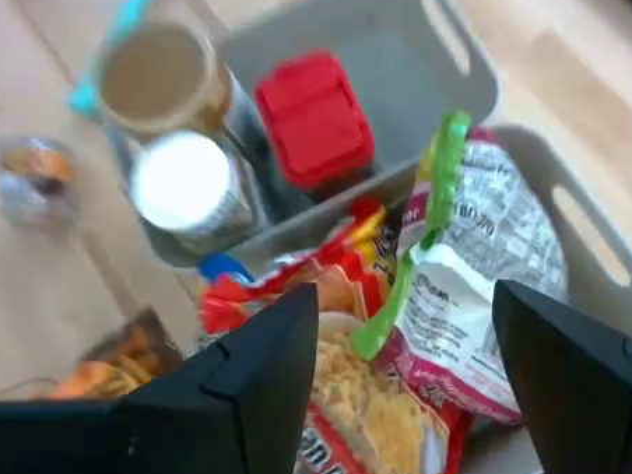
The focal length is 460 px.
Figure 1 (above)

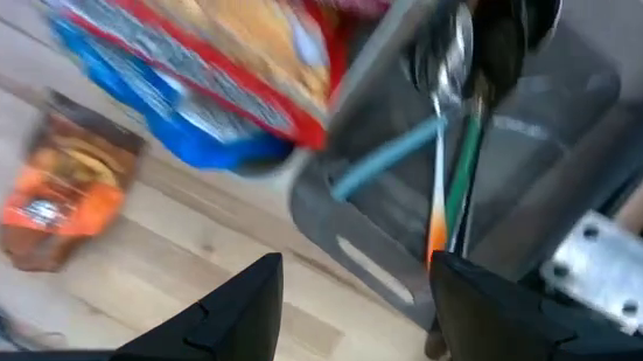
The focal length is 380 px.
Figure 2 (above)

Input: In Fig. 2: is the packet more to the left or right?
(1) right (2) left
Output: 2
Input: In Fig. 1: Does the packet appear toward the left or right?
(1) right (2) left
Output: 1
